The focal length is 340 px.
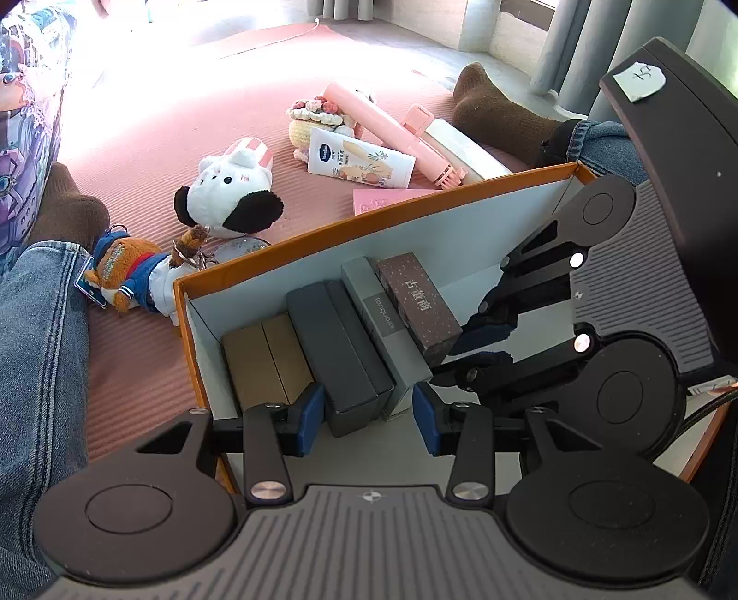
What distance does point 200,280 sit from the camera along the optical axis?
0.452ft

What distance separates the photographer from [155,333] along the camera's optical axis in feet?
0.716

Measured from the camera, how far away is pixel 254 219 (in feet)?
0.762

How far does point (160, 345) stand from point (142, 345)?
0.016m

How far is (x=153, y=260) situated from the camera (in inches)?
8.34

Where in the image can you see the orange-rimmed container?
(383, 217)

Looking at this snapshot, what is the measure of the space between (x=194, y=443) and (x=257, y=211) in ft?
0.629

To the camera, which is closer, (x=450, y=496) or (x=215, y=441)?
(x=450, y=496)

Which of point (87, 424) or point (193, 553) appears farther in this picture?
point (87, 424)

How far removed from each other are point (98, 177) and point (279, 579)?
436mm

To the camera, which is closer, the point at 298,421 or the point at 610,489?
the point at 610,489

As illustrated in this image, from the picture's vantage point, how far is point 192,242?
206 millimetres

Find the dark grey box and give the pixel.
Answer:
(344, 351)

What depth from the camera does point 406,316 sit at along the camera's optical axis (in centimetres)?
15.7

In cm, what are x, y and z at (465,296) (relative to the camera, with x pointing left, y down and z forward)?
(-7.2, -1.1, 25.4)

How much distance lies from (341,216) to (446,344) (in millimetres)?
179

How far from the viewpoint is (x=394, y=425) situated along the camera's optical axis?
21.2 cm

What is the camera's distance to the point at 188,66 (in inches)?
16.57

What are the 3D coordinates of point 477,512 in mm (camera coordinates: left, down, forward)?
(-20, 38, 54)

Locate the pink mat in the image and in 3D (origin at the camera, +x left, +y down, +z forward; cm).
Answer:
(139,369), at (16.7, 4.3, 20.4)
